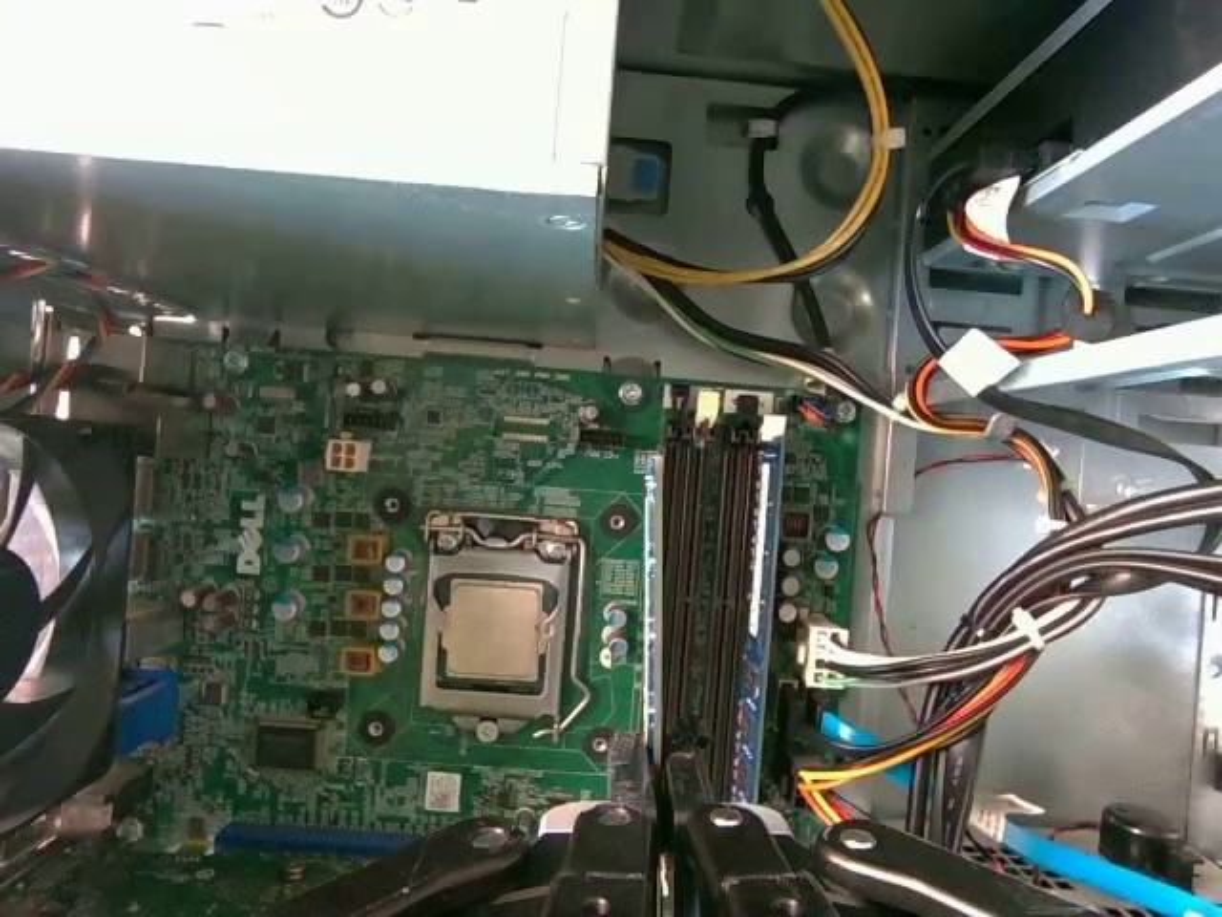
- In the picture, would the fan be moved right or left to get to the CPU socket?
- right
- Quick check: is the CPU socket less than 3 centimetres wide?
- no
